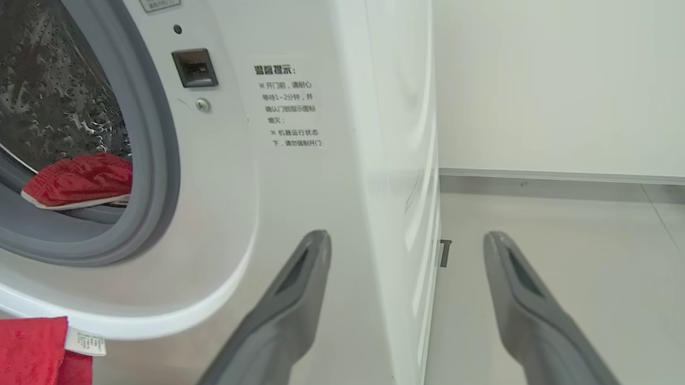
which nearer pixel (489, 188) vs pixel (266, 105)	Pixel (266, 105)
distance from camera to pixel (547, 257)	68.5 cm
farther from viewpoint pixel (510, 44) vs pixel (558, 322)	Pixel (510, 44)
